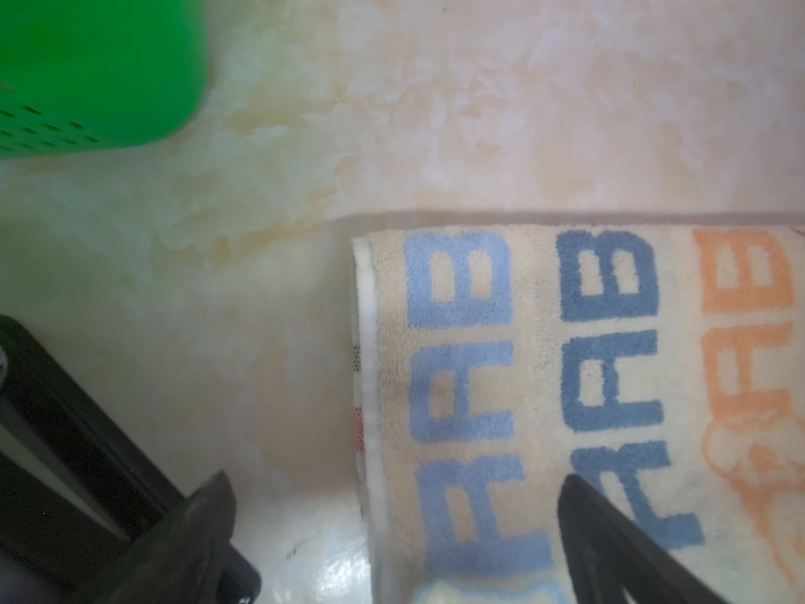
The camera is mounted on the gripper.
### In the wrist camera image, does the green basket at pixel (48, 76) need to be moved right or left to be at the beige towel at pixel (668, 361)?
right

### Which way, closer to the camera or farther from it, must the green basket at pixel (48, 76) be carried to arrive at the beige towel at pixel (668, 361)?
farther

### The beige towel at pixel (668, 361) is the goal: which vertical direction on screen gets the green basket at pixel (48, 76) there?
down

